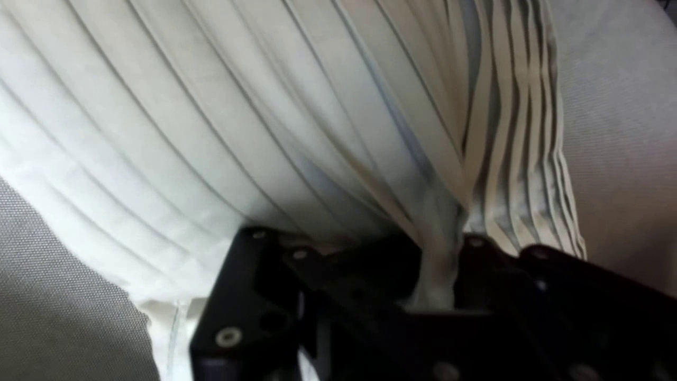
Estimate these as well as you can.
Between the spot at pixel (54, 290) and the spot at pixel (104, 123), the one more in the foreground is the spot at pixel (104, 123).
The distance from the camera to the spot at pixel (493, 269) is 10.8 cm.
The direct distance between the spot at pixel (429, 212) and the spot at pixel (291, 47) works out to 7.8 cm.
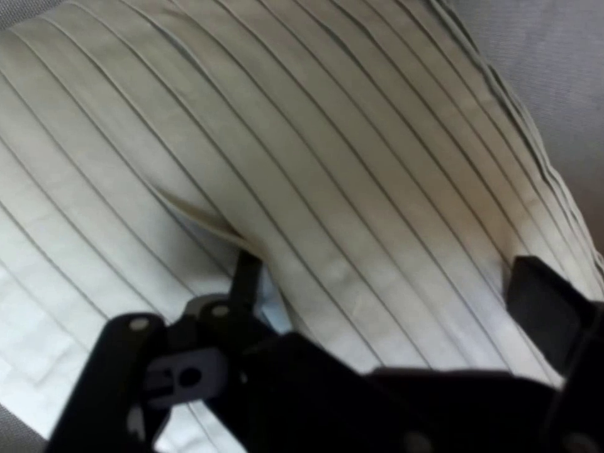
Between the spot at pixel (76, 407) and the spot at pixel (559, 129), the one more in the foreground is the spot at pixel (76, 407).
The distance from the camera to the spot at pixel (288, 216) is 15.8 cm.
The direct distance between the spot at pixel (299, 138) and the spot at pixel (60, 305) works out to 9.7 cm.
